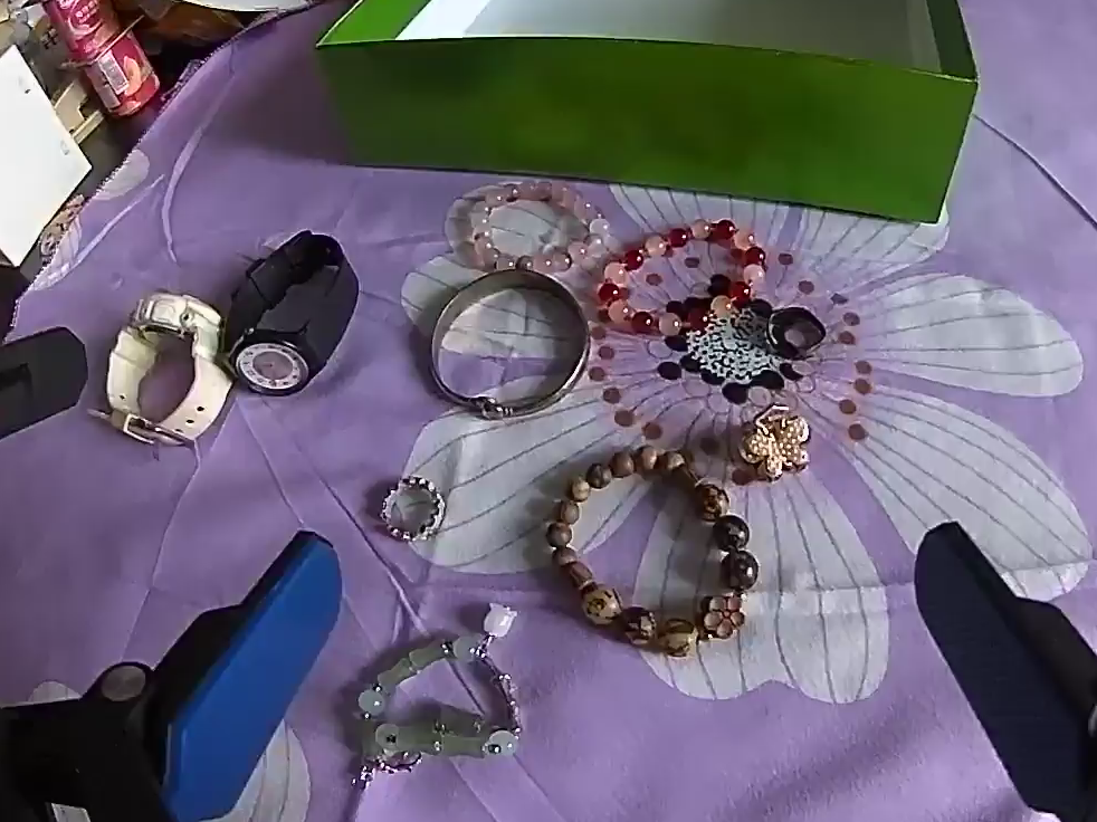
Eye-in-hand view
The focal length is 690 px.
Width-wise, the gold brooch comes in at 2.1 cm.
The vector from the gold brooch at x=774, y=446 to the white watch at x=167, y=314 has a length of 23.2 cm.
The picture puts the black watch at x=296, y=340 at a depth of 23.2 cm.
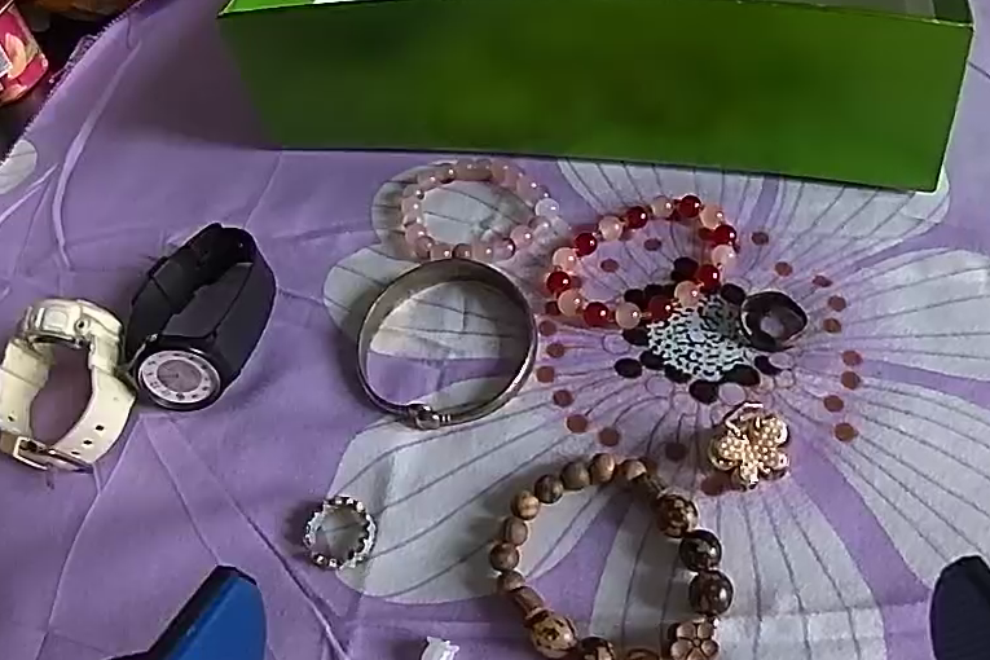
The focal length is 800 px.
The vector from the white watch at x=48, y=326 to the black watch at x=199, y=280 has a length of 6.6 cm.
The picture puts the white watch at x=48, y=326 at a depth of 23.0 cm.
